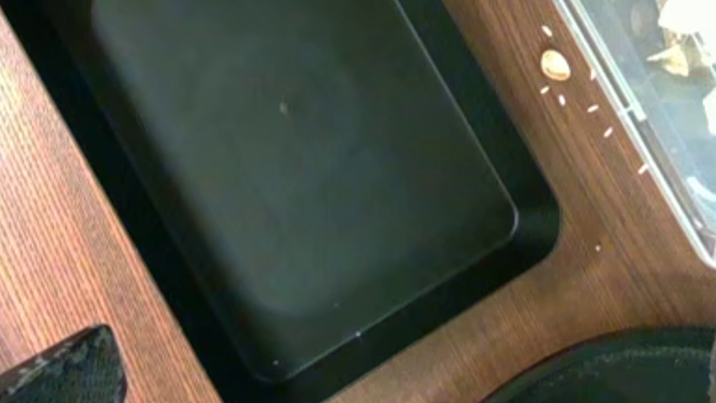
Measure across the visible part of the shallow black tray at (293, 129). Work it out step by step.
Physical span ≈ 19.4 cm
Edge pixels: (105, 191), (439, 2)
Apparent span = sqrt((439 - 105)^2 + (191 - 2)^2) = 384 px
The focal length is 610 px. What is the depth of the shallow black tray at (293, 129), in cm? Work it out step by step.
Distance from the camera = focal length * physical span / apparent span = 610 * 19.4 / 384 = 30.8 cm
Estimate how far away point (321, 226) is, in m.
0.327
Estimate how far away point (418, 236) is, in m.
0.336
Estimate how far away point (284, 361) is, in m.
0.316
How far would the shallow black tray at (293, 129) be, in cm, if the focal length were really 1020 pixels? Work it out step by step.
Distance from the camera = focal length * physical span / apparent span = 1020 * 19.4 / 384 = 51.5 cm
